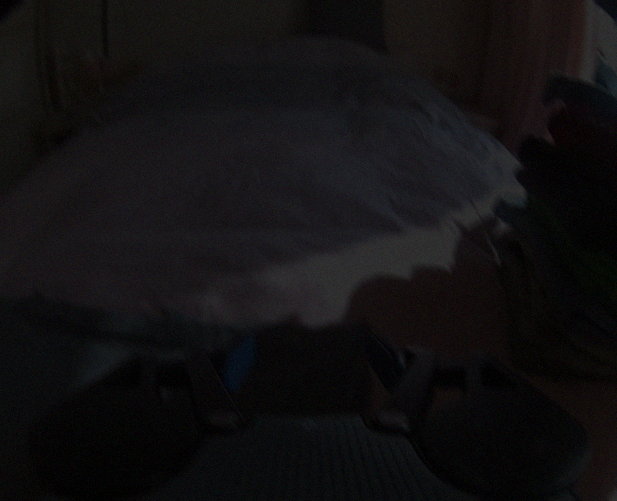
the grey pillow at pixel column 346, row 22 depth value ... 103.4 cm
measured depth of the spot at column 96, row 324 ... 19.7 cm
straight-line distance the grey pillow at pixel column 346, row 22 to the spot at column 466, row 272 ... 141.7 cm
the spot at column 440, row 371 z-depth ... 8.2 cm
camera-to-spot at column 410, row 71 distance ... 114.4 cm
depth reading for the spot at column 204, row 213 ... 34.3 cm
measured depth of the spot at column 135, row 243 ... 29.3 cm
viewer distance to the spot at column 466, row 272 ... 30.0 cm
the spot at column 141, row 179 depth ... 39.9 cm
